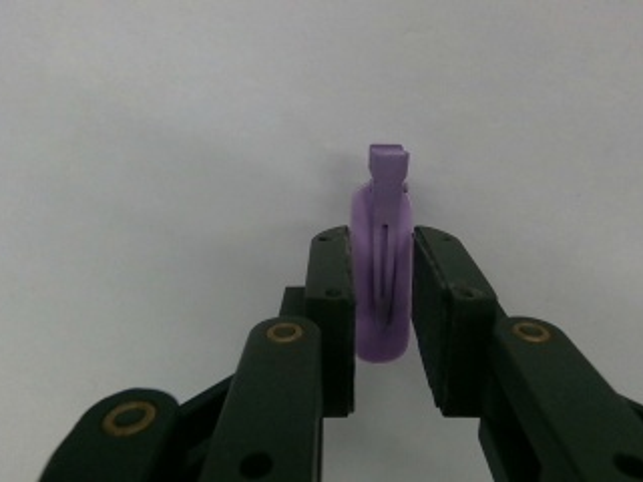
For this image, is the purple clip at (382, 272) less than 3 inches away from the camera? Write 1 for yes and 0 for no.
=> 0
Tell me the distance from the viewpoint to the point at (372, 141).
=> 4.7 inches.
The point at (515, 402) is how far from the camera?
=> 2.4 inches.
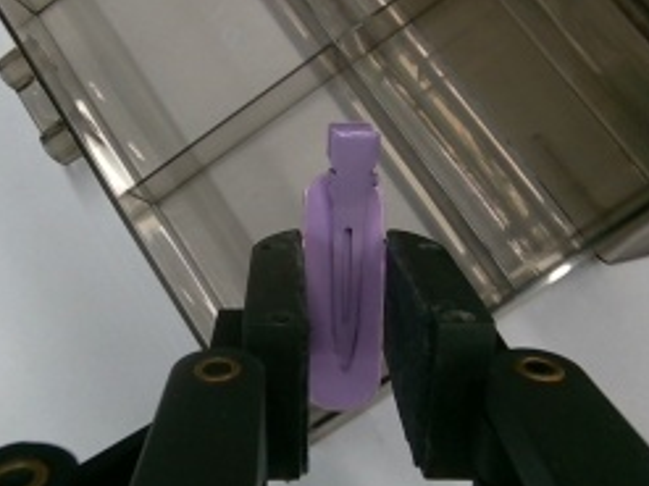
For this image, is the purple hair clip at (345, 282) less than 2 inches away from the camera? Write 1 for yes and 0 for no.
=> 0
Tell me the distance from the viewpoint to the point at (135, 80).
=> 6.4 inches.
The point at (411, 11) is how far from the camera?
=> 6.2 inches.
